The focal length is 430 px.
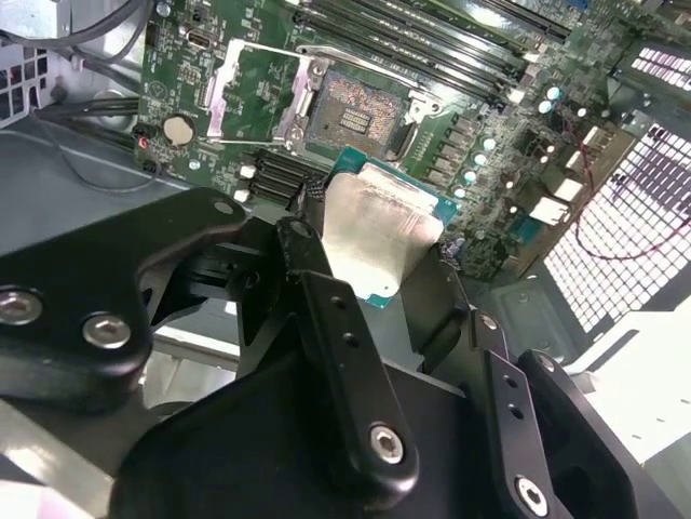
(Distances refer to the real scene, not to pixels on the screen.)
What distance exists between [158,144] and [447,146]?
20.7 cm

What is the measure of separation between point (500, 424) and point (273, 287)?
5.7 cm

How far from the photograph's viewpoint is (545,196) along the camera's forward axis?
0.972 feet

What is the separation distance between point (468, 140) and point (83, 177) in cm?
26.6

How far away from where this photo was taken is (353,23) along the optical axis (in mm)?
259

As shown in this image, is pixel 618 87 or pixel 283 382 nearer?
pixel 283 382

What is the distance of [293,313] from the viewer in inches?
3.47

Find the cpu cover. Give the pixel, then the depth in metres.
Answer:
(254, 97), 0.288 metres

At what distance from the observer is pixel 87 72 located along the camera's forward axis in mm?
297

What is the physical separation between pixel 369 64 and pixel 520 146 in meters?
0.122

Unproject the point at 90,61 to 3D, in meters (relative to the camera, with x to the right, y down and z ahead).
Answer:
(-0.172, -0.134, 0.288)

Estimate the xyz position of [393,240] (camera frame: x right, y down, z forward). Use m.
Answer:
(0.017, -0.006, 0.146)

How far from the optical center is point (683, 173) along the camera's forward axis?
226 millimetres

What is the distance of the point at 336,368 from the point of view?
70mm

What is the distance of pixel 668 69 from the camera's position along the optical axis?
0.225 m

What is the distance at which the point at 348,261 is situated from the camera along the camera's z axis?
0.476ft

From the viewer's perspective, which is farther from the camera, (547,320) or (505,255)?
(505,255)

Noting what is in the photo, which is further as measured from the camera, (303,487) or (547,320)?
(547,320)
